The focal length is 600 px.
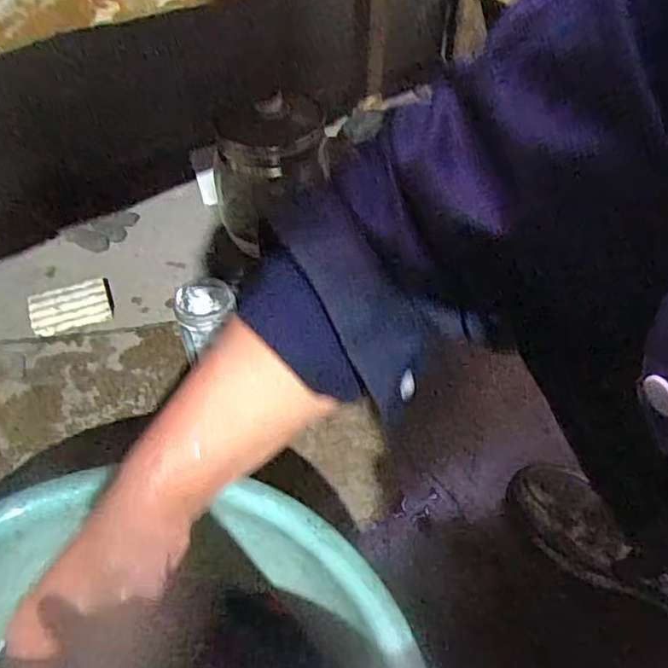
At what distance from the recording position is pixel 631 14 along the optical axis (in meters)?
0.200

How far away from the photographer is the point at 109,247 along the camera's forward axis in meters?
0.850

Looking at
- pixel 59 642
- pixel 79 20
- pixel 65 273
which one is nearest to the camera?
pixel 59 642

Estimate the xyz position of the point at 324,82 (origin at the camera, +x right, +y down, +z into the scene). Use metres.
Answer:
(-0.015, -0.403, 0.959)

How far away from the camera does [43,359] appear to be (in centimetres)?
70.4

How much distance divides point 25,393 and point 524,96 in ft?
2.063

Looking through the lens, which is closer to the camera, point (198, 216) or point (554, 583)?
point (554, 583)

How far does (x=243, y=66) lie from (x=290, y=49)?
0.067 m

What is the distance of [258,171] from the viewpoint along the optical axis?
74.0 centimetres

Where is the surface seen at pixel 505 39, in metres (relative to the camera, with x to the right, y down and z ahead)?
(0.063, -0.109, 0.222)

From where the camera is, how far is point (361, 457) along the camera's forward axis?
0.616 m

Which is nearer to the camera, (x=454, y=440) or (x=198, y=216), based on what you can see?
(x=454, y=440)

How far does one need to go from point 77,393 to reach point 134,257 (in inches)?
9.39

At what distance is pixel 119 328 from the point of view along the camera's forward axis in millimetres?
750

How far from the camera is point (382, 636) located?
1.261 ft

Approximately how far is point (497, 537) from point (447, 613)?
0.087 meters

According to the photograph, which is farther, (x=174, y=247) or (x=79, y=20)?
(x=174, y=247)

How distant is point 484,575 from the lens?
0.551 meters

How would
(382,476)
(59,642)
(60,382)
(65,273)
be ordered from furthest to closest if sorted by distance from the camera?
(65,273) > (60,382) > (382,476) > (59,642)

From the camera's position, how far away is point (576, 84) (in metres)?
0.221

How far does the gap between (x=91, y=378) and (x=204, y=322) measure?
0.604ft

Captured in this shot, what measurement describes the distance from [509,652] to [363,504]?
0.594 feet

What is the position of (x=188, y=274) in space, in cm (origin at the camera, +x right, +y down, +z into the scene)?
(-19.7, -8.1, 80.7)
